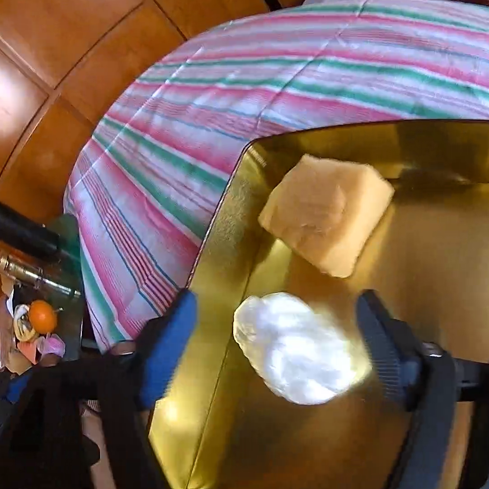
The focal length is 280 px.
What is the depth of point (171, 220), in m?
0.264
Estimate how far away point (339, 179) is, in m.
0.141
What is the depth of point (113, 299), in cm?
24.9
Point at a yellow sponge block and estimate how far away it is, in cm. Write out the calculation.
Location: (326, 206)
Opposite edges: (299, 254), (349, 161)
Apparent size = √((349 − 299)² + (254 − 161)²) = 106 px
Actual size ≈ 5.5 cm
Depth = focal length × actual size ÷ apparent size = 280 × 5.5 ÷ 106 = 14.5 cm
